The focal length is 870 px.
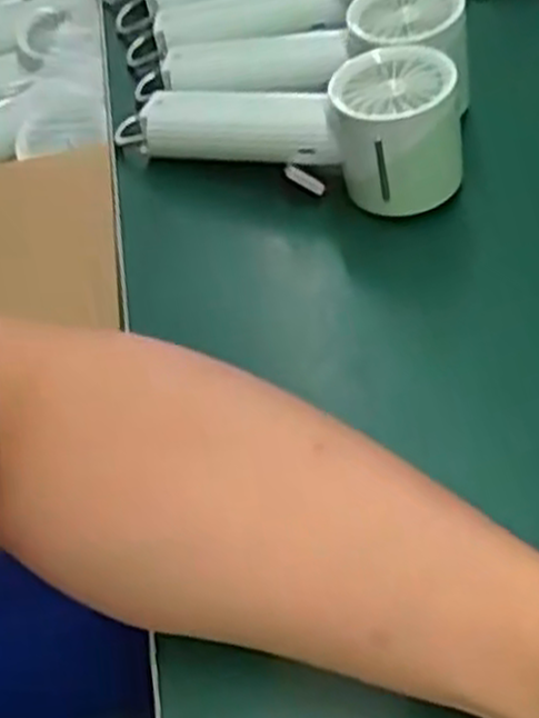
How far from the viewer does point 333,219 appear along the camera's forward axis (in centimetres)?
45.9

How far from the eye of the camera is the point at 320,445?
0.949ft

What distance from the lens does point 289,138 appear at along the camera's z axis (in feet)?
1.485

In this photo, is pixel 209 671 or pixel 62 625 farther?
pixel 62 625

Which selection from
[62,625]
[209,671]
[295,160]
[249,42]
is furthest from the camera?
[62,625]

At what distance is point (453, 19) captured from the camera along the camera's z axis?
1.454ft

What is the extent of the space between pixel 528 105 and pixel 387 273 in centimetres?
17.5

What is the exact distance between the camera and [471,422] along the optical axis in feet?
1.418

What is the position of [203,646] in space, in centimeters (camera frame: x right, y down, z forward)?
(-2.3, 10.3, 31.2)

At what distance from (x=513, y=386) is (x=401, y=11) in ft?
0.677

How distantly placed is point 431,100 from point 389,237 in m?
0.072

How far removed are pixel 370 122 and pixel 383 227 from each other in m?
0.062

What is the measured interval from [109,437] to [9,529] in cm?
5.5

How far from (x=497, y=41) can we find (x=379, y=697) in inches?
16.41

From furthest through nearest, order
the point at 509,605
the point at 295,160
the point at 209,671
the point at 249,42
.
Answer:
the point at 249,42
the point at 295,160
the point at 209,671
the point at 509,605

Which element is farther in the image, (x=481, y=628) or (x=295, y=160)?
(x=295, y=160)

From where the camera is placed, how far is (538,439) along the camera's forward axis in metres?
0.441

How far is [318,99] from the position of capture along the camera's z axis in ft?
1.476

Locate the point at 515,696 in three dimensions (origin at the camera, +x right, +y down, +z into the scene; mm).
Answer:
(72, 98, 246)

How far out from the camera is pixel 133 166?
1.656 feet

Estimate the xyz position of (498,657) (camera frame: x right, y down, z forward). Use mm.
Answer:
(67, 87, 246)

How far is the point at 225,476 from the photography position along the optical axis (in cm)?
28.4

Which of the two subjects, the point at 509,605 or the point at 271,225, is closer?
the point at 509,605
